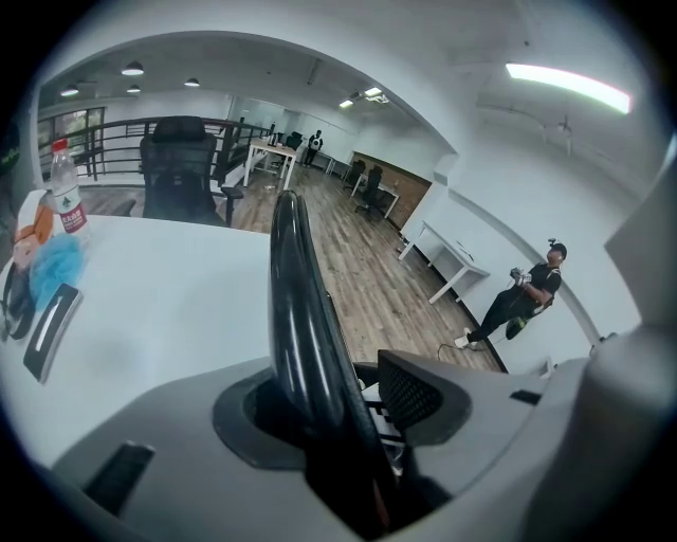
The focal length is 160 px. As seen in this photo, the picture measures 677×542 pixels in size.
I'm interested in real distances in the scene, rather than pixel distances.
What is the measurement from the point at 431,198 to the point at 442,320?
256.1 centimetres

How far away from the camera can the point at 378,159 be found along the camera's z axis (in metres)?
4.664

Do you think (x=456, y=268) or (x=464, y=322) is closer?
(x=464, y=322)

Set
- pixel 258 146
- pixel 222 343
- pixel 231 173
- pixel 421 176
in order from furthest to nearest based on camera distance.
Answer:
pixel 421 176
pixel 231 173
pixel 258 146
pixel 222 343

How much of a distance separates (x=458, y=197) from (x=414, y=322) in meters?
2.678

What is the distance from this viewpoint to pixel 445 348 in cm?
150.4

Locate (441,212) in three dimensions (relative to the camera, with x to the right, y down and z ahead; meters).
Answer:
(2.092, -1.261, 2.860)

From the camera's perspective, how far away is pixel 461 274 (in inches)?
67.42

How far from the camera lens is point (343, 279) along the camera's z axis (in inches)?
64.21

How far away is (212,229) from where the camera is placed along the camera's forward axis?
34.2cm

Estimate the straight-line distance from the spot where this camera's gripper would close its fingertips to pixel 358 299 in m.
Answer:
1.424

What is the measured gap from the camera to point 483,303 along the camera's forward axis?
2.074 m

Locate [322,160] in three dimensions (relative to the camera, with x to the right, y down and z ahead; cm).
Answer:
(-78.0, -477.6, 589.7)

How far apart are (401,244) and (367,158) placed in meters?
4.161

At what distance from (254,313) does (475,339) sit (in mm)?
2339

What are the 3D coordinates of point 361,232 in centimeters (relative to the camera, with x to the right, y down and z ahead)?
(37.4, -73.5, 280.5)

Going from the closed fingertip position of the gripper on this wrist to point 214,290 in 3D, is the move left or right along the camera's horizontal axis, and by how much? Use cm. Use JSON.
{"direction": "left", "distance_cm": 24.4}

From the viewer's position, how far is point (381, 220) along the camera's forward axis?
396.1 cm

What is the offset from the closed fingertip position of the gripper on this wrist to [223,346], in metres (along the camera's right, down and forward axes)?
(-0.189, 0.061, 0.092)

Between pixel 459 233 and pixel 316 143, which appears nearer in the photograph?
pixel 459 233

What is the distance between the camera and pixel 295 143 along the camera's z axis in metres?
3.780

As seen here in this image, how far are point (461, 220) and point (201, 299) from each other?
11.625ft

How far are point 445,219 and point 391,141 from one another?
3428mm

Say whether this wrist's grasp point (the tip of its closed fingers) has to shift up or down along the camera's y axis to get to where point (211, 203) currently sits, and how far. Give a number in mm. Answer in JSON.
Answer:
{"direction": "up", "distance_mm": 535}

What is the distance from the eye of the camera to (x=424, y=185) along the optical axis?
126.76 inches

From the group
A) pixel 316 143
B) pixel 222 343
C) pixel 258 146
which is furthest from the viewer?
pixel 316 143

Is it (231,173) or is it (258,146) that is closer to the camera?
(258,146)
